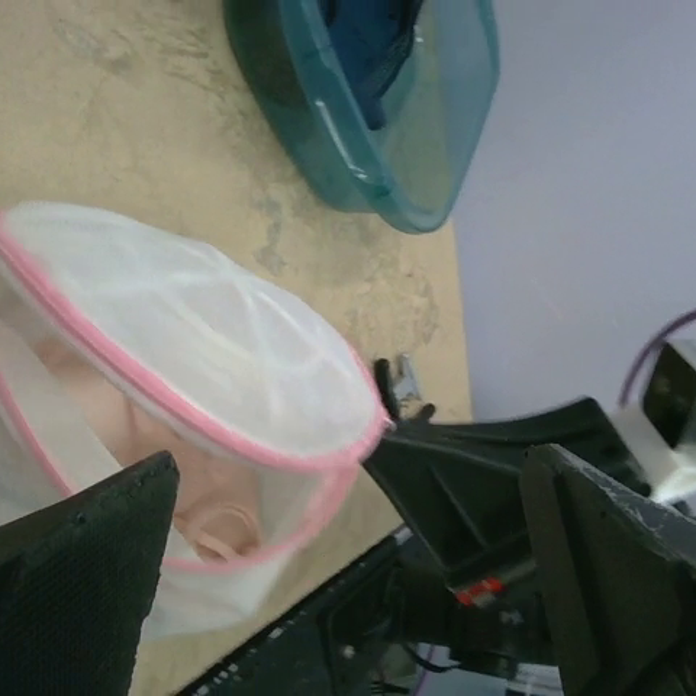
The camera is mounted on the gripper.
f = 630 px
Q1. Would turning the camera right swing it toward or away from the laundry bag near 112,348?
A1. away from

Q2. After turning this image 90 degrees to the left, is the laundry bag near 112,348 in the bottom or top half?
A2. bottom

